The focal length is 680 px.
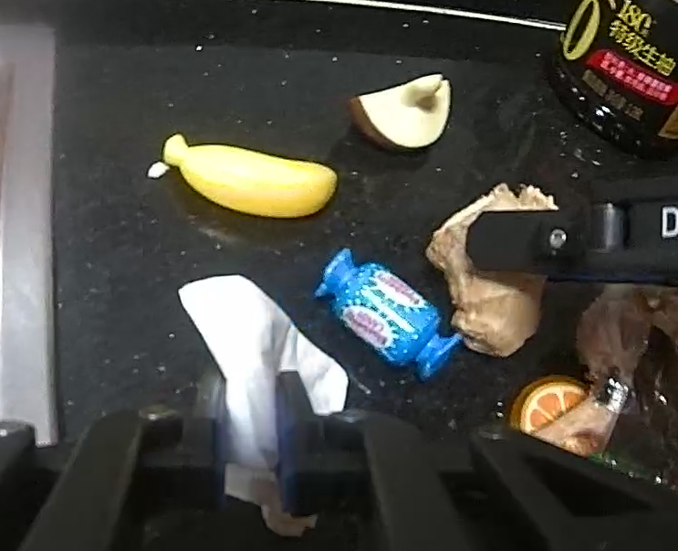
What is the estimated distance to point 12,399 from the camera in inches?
7.24

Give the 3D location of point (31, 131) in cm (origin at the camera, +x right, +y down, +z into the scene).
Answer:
(-12.4, -5.8, 25.0)

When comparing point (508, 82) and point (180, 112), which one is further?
point (508, 82)

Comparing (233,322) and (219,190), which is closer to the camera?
(233,322)

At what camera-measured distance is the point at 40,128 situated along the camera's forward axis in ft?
0.827

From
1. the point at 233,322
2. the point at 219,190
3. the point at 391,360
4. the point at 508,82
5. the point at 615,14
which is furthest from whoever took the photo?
the point at 508,82

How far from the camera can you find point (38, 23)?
293 millimetres

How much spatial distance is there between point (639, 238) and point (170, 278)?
0.518 feet

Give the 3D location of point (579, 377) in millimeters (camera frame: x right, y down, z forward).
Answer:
(97, 42, 259)

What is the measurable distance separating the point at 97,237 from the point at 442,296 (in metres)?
0.134

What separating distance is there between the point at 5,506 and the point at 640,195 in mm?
136

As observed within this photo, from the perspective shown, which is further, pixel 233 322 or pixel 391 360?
pixel 391 360

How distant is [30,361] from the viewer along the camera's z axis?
193 millimetres

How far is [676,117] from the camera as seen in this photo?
34.8 cm

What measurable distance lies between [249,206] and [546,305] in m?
0.130

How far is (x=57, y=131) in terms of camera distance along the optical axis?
0.858ft

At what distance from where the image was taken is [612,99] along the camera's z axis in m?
0.354

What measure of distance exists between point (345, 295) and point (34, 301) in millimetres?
103

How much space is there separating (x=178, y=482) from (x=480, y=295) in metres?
0.148

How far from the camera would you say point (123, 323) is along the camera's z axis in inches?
8.59

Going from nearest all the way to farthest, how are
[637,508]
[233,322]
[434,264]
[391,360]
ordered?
[637,508] → [233,322] → [391,360] → [434,264]

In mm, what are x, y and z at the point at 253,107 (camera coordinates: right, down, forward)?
(-39, -77, 303)

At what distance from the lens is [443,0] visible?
0.405m
